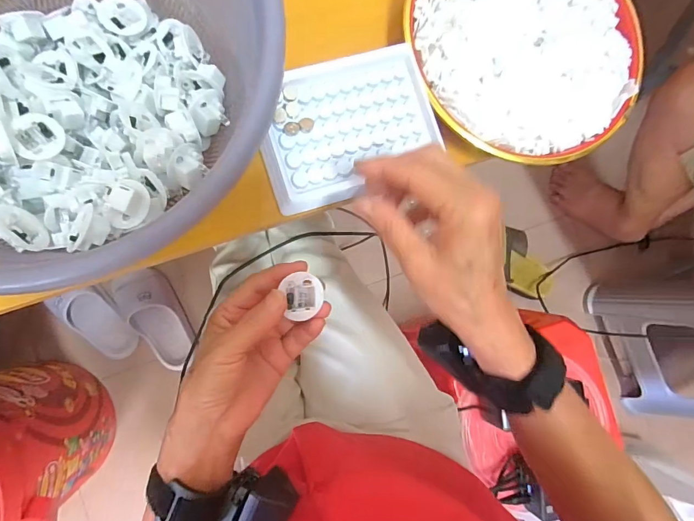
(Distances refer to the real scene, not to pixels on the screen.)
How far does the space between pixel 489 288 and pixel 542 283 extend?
76.6 cm

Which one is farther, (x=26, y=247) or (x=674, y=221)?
(x=674, y=221)

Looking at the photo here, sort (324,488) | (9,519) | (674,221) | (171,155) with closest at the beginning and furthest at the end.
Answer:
(171,155)
(324,488)
(9,519)
(674,221)

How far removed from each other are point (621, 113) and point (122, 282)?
31.02 inches

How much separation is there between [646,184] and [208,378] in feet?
2.613

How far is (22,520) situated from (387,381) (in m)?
0.457

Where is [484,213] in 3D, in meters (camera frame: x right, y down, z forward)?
(0.074, -0.025, 0.229)

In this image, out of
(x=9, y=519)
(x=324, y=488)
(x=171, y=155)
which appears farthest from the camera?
(x=9, y=519)

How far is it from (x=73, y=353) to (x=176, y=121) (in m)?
0.661

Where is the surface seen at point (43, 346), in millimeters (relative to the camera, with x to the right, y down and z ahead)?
(-639, 180, 735)

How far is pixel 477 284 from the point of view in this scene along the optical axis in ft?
0.774

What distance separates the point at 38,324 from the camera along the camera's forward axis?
0.727 metres

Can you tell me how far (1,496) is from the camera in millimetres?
362

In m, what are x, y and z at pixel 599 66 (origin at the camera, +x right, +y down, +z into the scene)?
(0.212, -0.165, 0.373)

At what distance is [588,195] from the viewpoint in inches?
38.05

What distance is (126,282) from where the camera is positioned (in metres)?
0.729

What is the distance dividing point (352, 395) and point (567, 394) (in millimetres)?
221

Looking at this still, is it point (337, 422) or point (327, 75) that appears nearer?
point (327, 75)

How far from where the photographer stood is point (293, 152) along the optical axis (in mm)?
296

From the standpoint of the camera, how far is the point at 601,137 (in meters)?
0.376

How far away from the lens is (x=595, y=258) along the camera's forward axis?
109.7cm

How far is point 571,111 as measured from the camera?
14.79 inches
